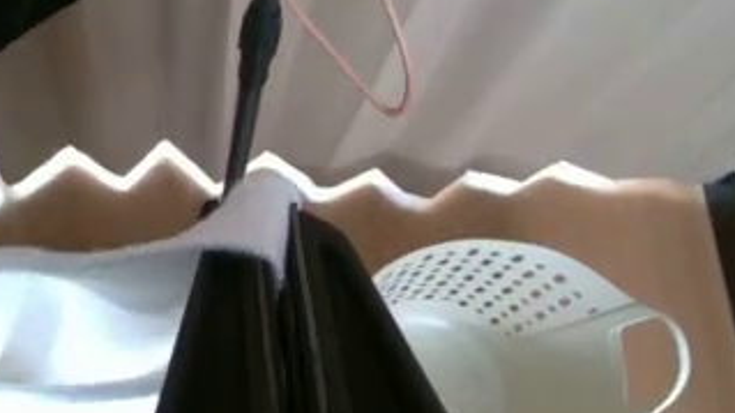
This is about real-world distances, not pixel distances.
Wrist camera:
The direct distance between pixel (542, 137) and pixel (694, 402) works out to 0.57 m.
In camera coordinates, pixel (694, 402) has a depth of 1.49 m.
The depth of pixel (31, 141) is 1.22 m.
The estimated distance from pixel (441, 314) to pixel (31, 141) is 0.78 m.
